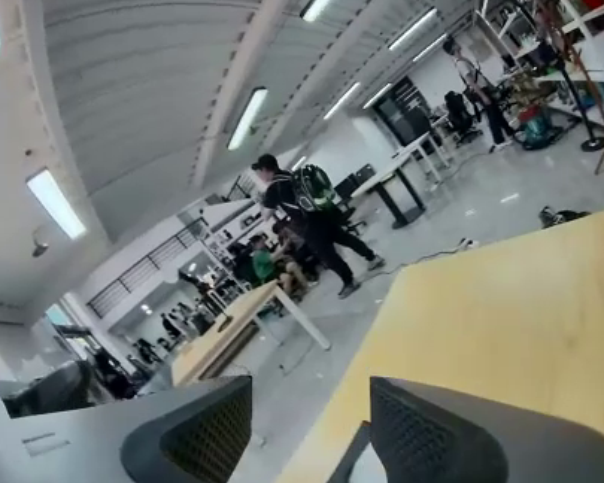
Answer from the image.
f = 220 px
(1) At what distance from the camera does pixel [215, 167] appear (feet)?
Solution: About 13.4 feet
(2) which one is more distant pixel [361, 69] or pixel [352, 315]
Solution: Pixel [361, 69]
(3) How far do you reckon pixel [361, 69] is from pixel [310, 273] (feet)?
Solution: About 15.0 feet
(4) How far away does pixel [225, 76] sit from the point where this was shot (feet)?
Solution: About 7.7 feet
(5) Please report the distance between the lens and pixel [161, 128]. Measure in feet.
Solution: About 7.5 feet
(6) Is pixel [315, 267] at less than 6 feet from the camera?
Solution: No
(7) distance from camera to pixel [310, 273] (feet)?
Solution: About 12.5 feet
